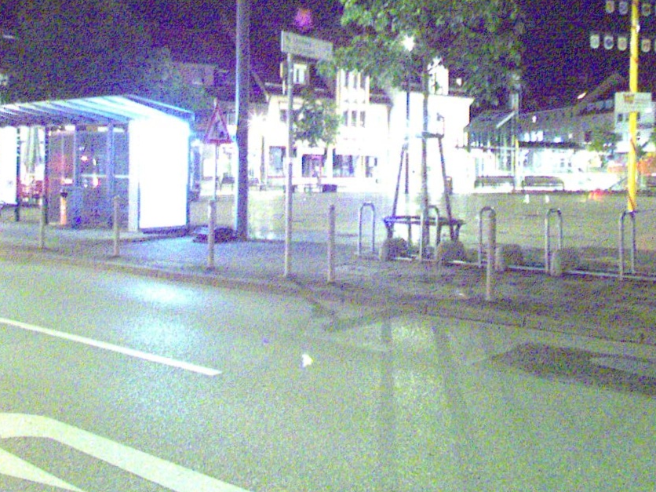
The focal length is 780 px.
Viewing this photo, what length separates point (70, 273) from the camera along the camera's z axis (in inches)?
423

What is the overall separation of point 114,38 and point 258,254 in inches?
1014

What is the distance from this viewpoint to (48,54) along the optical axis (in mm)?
31254

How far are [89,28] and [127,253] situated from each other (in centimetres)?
2432

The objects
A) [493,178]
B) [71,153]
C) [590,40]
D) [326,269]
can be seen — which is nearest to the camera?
[326,269]

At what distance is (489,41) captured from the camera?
11.4 metres

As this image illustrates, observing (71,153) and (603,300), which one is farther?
(71,153)

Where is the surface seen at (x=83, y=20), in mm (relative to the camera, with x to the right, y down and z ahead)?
(-10162, -9062, 31017)

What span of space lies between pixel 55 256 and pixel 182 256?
1.97m

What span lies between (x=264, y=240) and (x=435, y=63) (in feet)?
14.9

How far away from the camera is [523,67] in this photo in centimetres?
1298

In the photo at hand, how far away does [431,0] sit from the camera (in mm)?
11936

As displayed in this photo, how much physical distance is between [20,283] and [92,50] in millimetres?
23241

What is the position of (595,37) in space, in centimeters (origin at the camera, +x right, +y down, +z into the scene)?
(769, -588, 2296)

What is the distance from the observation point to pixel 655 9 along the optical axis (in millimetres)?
23723

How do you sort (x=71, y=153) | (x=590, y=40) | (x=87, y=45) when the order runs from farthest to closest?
1. (x=87, y=45)
2. (x=590, y=40)
3. (x=71, y=153)

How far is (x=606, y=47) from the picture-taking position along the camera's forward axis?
76.1ft

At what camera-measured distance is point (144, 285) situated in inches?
384

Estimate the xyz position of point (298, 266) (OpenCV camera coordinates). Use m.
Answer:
(-0.42, 0.26, 10.70)

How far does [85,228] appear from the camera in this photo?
16.9 m

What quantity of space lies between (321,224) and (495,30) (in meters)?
8.15

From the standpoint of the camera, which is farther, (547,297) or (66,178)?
(66,178)

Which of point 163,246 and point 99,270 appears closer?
point 99,270
